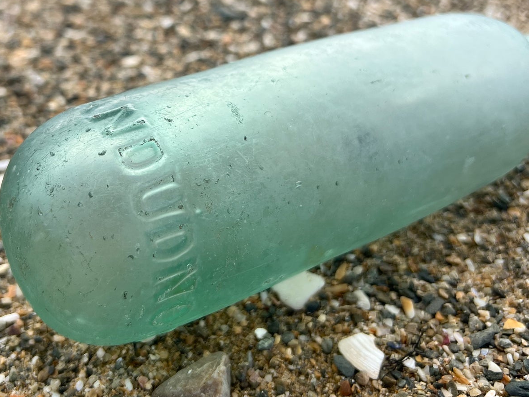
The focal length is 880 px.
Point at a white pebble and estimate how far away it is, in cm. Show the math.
Location: (299, 289)
Opposite edges: (279, 298), (323, 278)
Apparent span = √((323 − 279)² + (298 − 278)²) = 48 px
True span ≈ 1.5 cm
Depth = focal length × true span / apparent span = 880 × 1.5 / 48 = 27.5 cm
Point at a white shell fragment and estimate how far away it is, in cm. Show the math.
Location: (362, 353)
Opposite edges: (345, 337), (379, 370)
Apparent span = √((379 − 345)² + (370 − 337)²) = 47 px
True span ≈ 1.4 cm
Depth = focal length × true span / apparent span = 880 × 1.4 / 47 = 26.2 cm
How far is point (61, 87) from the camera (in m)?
0.355
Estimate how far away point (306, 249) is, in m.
0.242
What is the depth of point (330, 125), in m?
0.243
